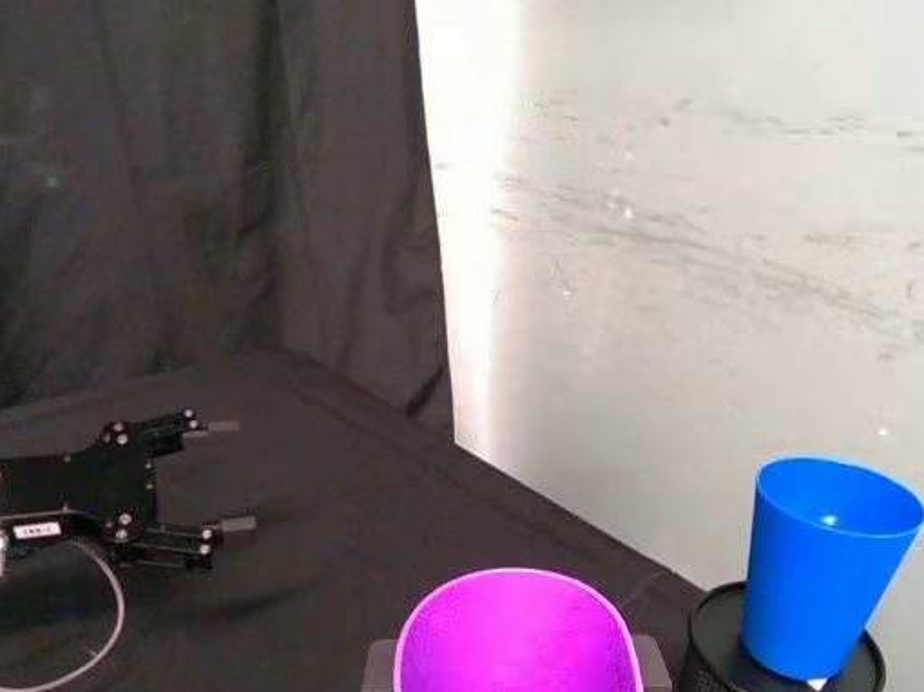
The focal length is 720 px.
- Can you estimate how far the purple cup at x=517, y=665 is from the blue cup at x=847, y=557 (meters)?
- 0.163 m
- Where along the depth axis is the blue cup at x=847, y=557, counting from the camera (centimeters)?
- It's 26.7 cm away.
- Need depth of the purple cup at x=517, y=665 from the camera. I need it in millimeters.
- 170 mm or so.
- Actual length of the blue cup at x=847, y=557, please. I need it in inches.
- Around 3.7 in, longest side.
